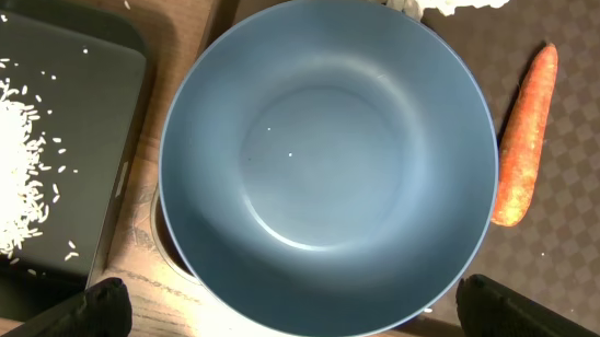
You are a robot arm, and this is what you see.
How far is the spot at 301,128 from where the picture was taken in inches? 9.8
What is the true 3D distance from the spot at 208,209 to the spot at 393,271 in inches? 5.1
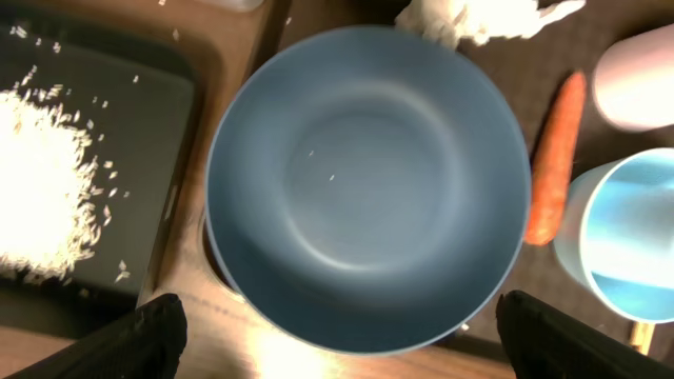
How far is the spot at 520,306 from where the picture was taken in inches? 3.4
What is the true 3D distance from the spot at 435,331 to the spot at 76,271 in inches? 9.8
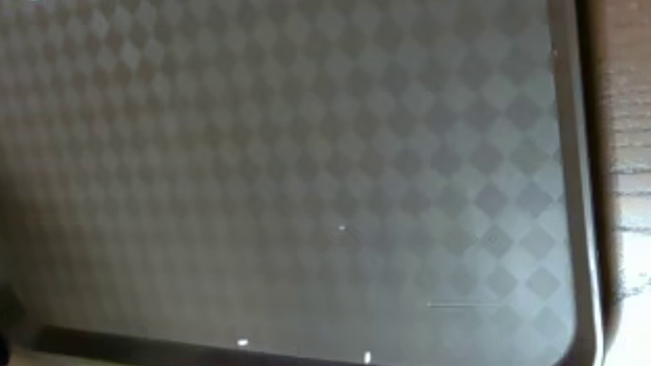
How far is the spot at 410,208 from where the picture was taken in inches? 11.5
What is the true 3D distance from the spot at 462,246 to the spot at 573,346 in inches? 2.4
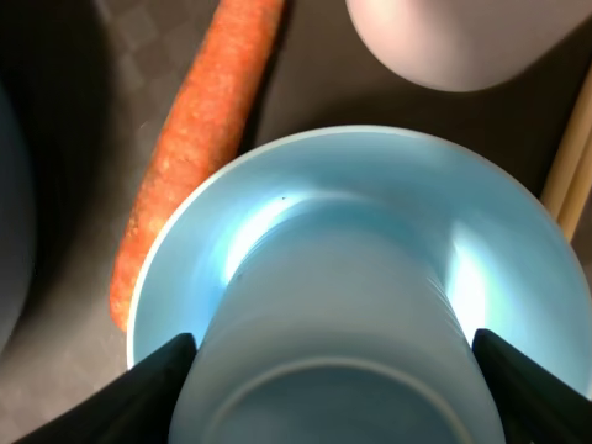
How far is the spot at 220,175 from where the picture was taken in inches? 3.8
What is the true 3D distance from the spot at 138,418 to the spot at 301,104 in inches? 4.2
